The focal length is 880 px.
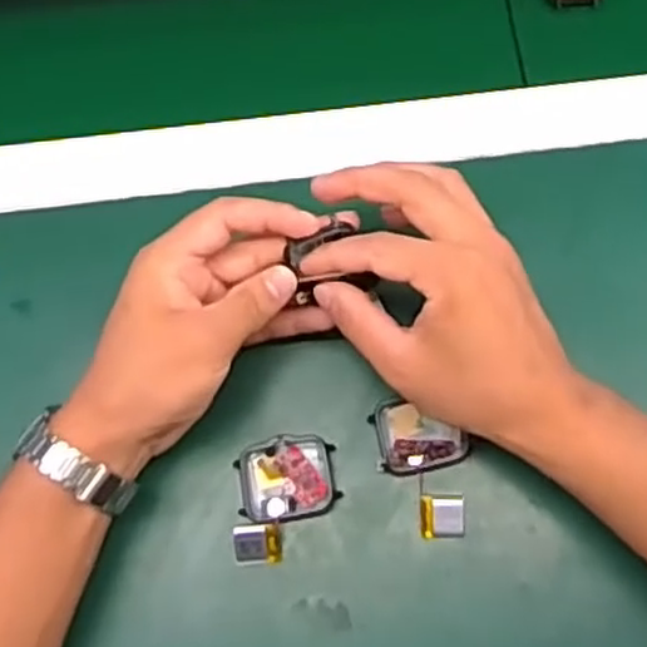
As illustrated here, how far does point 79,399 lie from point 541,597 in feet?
0.756

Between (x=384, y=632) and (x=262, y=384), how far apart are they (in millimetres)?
131

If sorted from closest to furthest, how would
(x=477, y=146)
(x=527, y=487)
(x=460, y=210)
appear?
(x=460, y=210) < (x=527, y=487) < (x=477, y=146)

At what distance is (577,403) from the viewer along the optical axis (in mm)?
376

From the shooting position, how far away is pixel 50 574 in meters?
0.390

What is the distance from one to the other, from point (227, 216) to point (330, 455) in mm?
131

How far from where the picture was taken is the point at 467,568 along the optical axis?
0.428m

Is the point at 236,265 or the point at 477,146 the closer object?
the point at 236,265

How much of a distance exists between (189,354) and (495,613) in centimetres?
18.7

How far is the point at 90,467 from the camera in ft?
1.297

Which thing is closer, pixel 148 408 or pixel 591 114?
pixel 148 408

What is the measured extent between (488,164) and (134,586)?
0.278 metres

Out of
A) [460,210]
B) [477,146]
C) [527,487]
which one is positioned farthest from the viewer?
[477,146]

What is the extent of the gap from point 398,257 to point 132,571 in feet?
0.632

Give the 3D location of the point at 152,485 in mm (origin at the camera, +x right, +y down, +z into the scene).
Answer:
(-81, 77, 440)

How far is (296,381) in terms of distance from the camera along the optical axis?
0.457 metres

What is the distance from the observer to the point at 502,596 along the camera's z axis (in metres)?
0.424

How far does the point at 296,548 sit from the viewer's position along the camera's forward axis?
0.435 metres

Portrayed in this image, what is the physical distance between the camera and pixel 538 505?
0.432 meters

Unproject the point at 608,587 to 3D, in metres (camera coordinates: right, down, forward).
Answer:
(0.133, 0.122, 0.416)

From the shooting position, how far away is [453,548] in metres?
0.430

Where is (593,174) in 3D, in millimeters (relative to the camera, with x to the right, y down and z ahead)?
(149, -82, 473)

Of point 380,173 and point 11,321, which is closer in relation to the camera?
point 380,173
